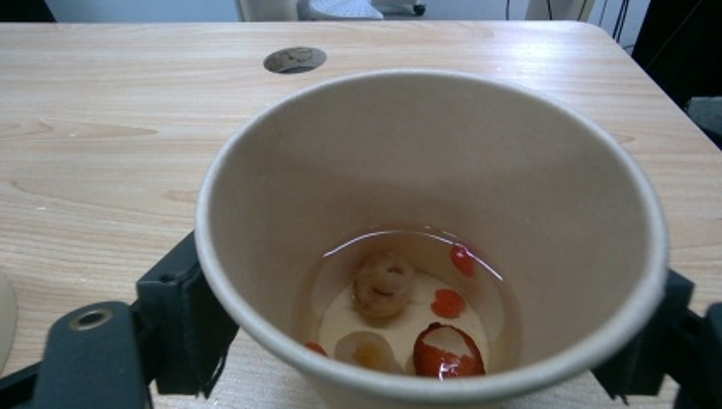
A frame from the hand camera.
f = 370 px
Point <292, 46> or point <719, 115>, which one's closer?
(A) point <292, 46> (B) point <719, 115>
A
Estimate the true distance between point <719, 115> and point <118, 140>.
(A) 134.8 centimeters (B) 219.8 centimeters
A
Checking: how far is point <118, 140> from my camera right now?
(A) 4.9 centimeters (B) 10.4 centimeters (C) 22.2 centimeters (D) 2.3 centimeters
C
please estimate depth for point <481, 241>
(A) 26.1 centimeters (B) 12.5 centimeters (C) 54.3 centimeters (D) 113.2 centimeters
B
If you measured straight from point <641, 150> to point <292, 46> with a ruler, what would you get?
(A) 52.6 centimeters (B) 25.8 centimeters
B
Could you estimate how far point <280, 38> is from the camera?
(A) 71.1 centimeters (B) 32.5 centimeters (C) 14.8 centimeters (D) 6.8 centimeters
B
